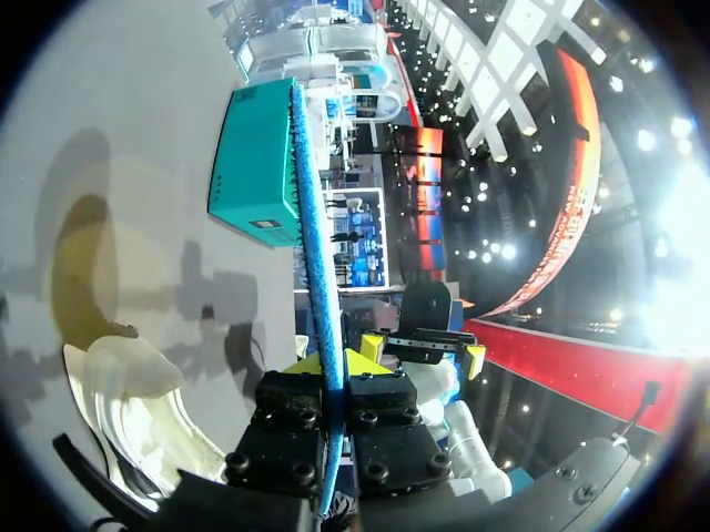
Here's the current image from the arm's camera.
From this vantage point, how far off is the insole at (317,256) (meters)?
0.07
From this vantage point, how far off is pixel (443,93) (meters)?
5.61
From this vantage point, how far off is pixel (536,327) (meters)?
3.71
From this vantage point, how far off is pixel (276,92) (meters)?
0.35
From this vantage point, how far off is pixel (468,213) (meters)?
5.91
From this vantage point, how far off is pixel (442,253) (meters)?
6.63
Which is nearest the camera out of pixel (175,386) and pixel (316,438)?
pixel (316,438)
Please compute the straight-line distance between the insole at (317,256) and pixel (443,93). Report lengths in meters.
8.43
